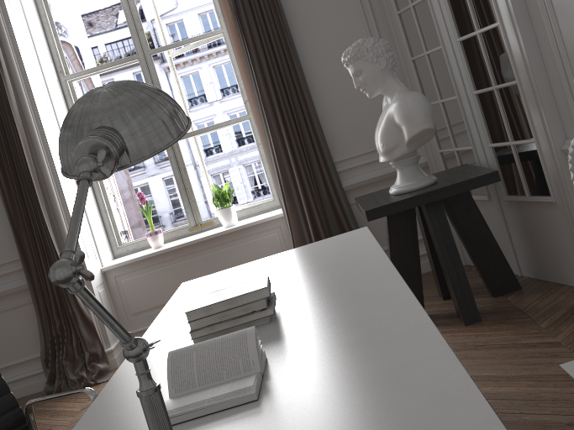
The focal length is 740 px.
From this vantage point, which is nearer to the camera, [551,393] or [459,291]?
[551,393]

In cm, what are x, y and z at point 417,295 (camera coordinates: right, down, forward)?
(76, 46, 438)

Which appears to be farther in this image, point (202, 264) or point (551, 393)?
point (202, 264)

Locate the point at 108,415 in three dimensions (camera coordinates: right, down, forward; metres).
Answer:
(-0.43, 0.48, 1.88)

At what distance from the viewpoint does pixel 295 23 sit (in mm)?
5290

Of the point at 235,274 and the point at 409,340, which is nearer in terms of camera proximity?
the point at 409,340

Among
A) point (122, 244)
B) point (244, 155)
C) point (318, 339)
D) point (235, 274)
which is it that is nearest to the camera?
point (318, 339)

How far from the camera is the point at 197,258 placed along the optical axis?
5.86m

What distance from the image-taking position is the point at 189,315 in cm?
227

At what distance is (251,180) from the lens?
8.99m

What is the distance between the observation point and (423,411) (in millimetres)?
1322

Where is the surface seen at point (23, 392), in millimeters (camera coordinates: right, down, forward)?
(-1894, 1268, 5601)

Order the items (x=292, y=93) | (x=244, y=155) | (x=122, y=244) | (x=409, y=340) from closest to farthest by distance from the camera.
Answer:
(x=409, y=340) < (x=292, y=93) < (x=122, y=244) < (x=244, y=155)

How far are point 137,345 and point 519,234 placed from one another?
12.4 ft

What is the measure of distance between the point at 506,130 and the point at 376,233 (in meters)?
1.53

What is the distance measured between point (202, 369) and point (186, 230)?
14.4 feet

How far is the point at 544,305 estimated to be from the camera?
13.0 ft

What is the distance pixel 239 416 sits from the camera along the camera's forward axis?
1586 mm

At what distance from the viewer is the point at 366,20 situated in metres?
5.28

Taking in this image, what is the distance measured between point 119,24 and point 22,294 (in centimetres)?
427

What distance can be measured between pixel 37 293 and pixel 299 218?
6.34 ft

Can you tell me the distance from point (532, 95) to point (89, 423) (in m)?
2.85

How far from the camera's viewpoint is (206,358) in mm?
1833
